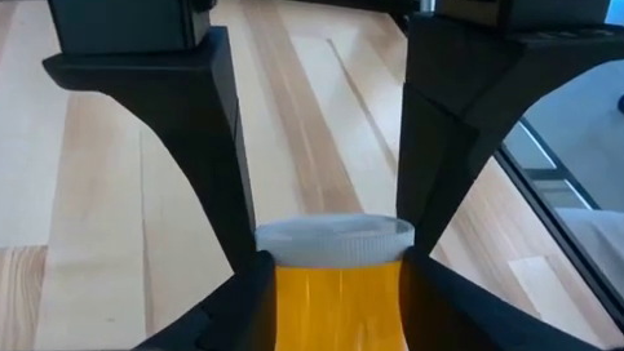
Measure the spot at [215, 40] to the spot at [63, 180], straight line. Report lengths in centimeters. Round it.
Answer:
18
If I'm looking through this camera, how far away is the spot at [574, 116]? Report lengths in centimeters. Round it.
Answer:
240
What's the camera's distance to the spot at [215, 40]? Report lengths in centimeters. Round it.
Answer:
9
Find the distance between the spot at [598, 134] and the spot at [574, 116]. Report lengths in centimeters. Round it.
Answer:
16
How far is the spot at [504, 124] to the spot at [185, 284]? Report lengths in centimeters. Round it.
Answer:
16
